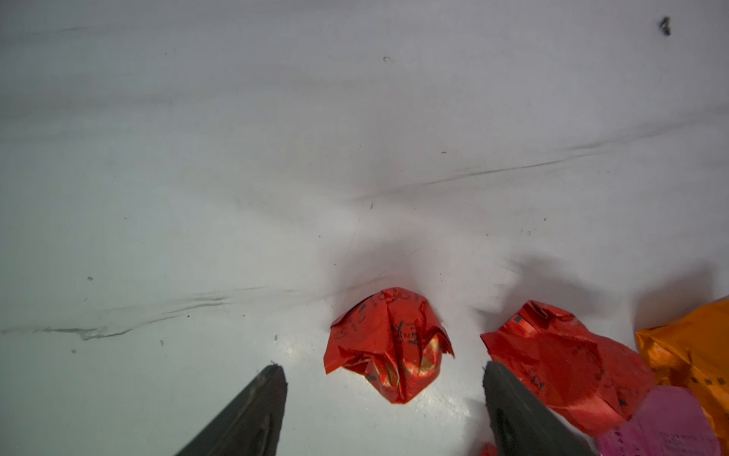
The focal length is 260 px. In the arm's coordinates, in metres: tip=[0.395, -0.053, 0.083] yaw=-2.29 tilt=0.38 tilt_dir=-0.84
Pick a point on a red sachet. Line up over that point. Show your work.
Red sachet: pixel (388, 339)
Where the gripper would land: (367, 328)
Error right in the picture ≈ 0.010 m
Error up in the picture ≈ -0.003 m
Picture right, in the arm's axes = (cos(yaw), sin(yaw)) = (cos(-2.29), sin(-2.29)) = (-0.659, -0.752)
Picture up, in the arm's axes = (-sin(yaw), cos(yaw)) = (0.752, -0.659)
Move = error right × picture right + error up × picture up = 0.010 × (-0.659, -0.752) + (-0.003) × (0.752, -0.659) = (-0.009, -0.006) m
New position = tip + move = (0.395, -0.053) + (-0.009, -0.006) = (0.386, -0.059) m
Distance to move = √((-0.009)² + (-0.006)²) = 0.011 m
Lined up already (within 0.02 m)? 0.011 < 0.02, so yes
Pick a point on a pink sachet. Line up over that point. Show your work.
Pink sachet: pixel (666, 428)
Where the gripper would land: (367, 328)
Error right in the picture ≈ 0.165 m
Error up in the picture ≈ -0.058 m
Picture right, in the arm's axes = (cos(yaw), sin(yaw)) = (cos(-2.29), sin(-2.29)) = (-0.659, -0.752)
Picture up, in the arm's axes = (-sin(yaw), cos(yaw)) = (0.752, -0.659)
Move = error right × picture right + error up × picture up = 0.165 × (-0.659, -0.752) + (-0.058) × (0.752, -0.659) = (-0.152, -0.086) m
New position = tip + move = (0.395, -0.053) + (-0.152, -0.086) = (0.243, -0.139) m
Distance to move = √((-0.152)² + (-0.086)²) = 0.175 m
Lined up already (within 0.02 m)? 0.175 ≥ 0.02, so no
